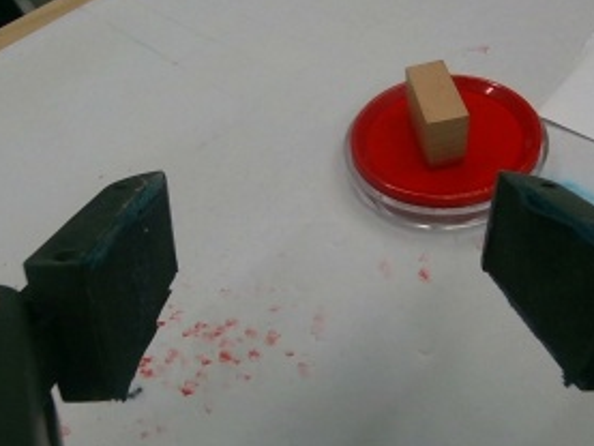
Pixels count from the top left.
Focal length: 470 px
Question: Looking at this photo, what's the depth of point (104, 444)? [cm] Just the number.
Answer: 15.1

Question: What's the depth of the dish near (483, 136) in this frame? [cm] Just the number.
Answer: 18.5

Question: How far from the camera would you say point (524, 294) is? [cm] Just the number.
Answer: 9.5

